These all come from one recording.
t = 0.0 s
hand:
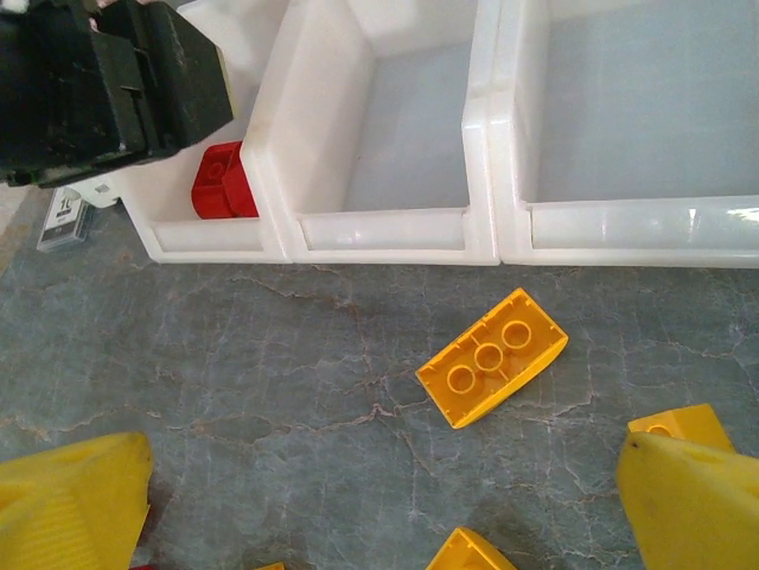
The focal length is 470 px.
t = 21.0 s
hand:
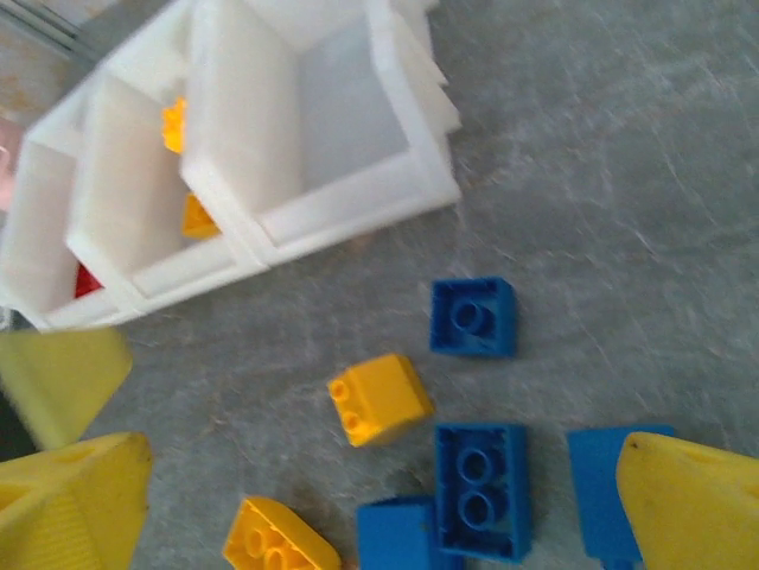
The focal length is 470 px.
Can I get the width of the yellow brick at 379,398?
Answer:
About 1.7 in across.
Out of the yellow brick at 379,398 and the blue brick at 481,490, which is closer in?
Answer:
The blue brick, I think.
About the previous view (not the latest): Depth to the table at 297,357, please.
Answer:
That's 11.0 in.
